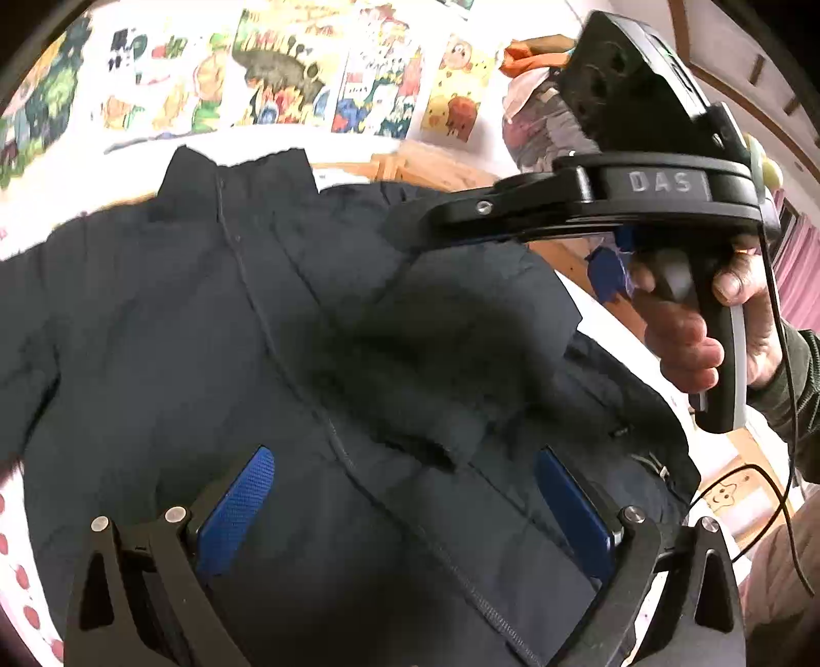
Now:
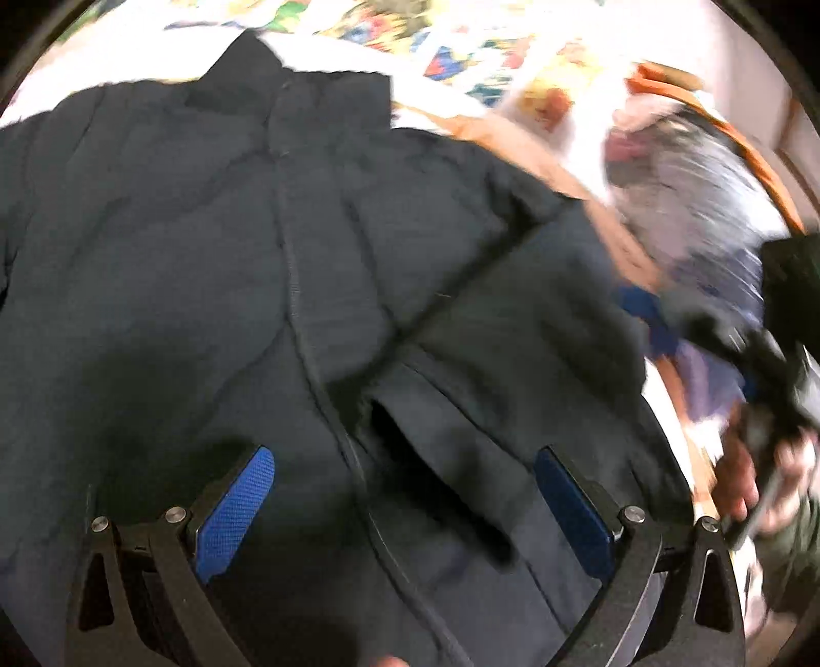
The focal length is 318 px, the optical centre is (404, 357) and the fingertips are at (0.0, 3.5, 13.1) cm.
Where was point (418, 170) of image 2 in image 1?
[342, 221]
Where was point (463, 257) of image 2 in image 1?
[386, 274]
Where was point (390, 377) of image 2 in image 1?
[351, 367]
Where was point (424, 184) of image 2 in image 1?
[351, 230]
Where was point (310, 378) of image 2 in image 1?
[291, 385]
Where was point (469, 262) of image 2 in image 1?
[392, 276]
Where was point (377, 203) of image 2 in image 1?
[316, 258]
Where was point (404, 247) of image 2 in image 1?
[340, 282]
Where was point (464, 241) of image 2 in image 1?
[387, 262]
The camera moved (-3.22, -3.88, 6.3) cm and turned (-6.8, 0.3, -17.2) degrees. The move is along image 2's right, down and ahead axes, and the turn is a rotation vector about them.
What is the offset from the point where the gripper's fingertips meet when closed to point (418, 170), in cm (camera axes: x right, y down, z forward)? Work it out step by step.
Same point in image 1: (342, 221)
Lens distortion: too large to triangulate
Depth by eye: about 27.7 cm
Right of the camera: about 1.4 cm
Down from the camera: about -18.6 cm
Offset = (right, down, depth) - fingertips = (1.4, -18.6, 27.7) - (0.0, 3.5, 13.1) = (1.4, -22.1, 14.6) cm
Is that point where the fingertips would close? no
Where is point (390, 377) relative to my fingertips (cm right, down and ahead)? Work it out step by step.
Same point in image 1: (351, 367)
Lens distortion: small
Without the rotation = (351, 367) rotated by (6.8, -0.3, 17.2) degrees = (354, 313)
Shift in y = 313 - 377 = -64 px
Pixels from centre = 313 - 357 = -44 px
Depth = (focal length * move down - pixels from centre * move ahead) / shift = (318 * (-3.88) - (-44) * 6.3) / (-64) = (-1233.84 - (-277.2)) / (-64) = -956.64 / (-64) = 14.9 cm
Right of the camera = (x - centre x) * depth / focal length = (390 - 404) * 14.9 / 318 = -0.7 cm
Down from the camera = (y - centre y) * depth / focal length = (377 - 357) * 14.9 / 318 = 0.9 cm
Offset = (right, down, depth) - fingertips = (-0.7, 0.9, 14.9) - (0.0, 3.5, 13.1) = (-0.7, -2.6, 1.8) cm
Is that point where the fingertips would close? no
